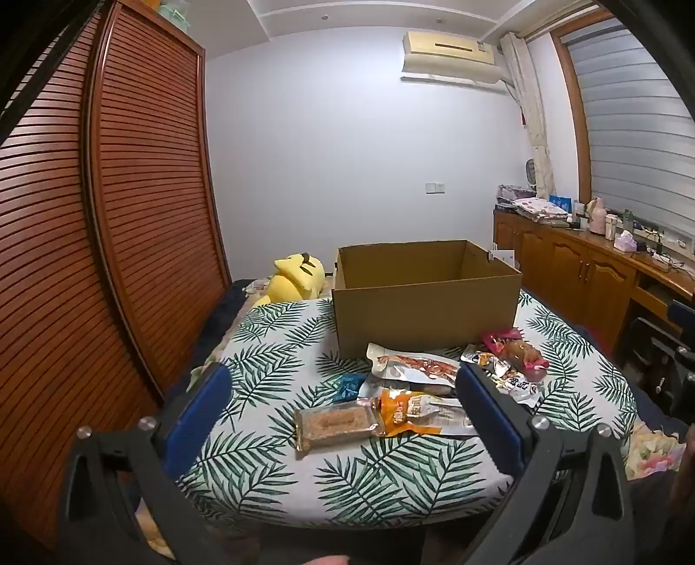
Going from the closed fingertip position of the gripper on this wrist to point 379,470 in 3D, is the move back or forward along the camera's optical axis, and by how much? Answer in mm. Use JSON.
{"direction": "forward", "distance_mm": 102}

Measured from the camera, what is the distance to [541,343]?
14.92 inches

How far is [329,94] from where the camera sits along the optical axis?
1.76 metres

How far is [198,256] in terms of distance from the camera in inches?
40.71

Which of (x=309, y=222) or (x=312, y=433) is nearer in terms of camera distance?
(x=312, y=433)

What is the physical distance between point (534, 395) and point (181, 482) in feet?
1.47

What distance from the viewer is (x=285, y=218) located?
7.112 ft

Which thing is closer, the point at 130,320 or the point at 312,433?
the point at 312,433

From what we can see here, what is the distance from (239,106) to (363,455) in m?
2.47

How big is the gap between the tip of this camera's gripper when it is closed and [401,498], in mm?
190

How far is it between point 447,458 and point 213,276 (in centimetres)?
121.6

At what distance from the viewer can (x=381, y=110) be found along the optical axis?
1821 mm

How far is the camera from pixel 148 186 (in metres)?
0.68

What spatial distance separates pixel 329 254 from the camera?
2.30 meters

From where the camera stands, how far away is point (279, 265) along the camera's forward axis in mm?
1122

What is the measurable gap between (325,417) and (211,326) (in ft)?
2.77

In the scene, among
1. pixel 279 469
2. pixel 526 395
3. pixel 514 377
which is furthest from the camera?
pixel 514 377

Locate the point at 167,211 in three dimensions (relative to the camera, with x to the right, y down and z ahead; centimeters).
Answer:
(-65.9, -28.8, 80.3)

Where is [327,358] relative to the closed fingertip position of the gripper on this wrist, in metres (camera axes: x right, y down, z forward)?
(-0.028, 0.081, 0.301)

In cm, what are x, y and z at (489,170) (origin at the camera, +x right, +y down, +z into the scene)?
(132.0, -107.9, 199.5)

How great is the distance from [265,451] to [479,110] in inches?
105.91

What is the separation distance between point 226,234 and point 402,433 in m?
2.32

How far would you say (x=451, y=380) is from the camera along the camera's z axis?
0.32 m

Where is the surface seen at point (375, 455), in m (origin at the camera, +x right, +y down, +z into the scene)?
(0.035, 0.183, 0.252)

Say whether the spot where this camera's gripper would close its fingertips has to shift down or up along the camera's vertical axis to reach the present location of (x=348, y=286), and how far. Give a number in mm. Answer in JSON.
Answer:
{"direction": "up", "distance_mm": 41}

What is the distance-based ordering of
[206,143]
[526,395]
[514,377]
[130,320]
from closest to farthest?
[526,395] → [514,377] → [130,320] → [206,143]
